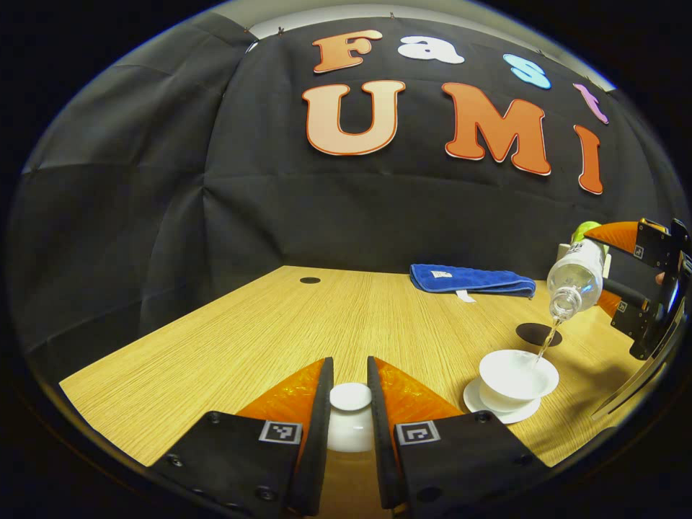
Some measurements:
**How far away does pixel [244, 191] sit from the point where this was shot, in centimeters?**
60.5

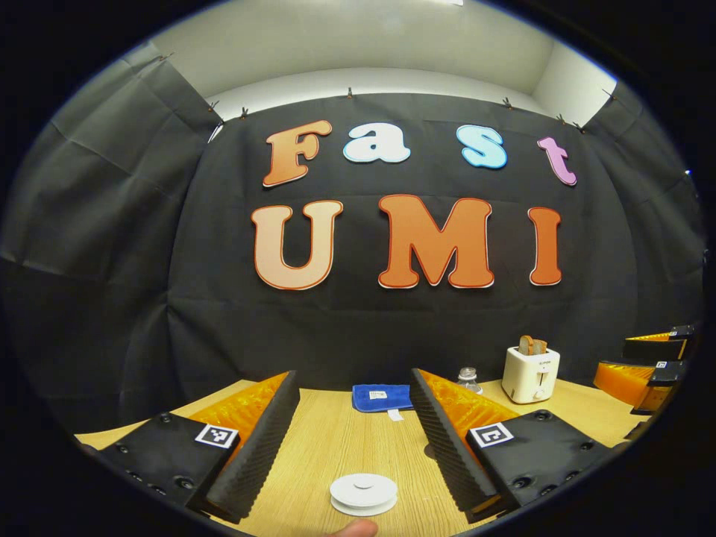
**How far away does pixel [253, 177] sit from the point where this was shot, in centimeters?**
75.3

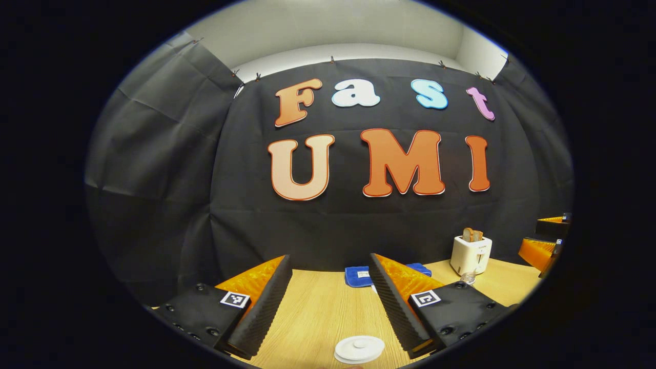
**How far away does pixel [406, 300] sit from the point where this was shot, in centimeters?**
6.4

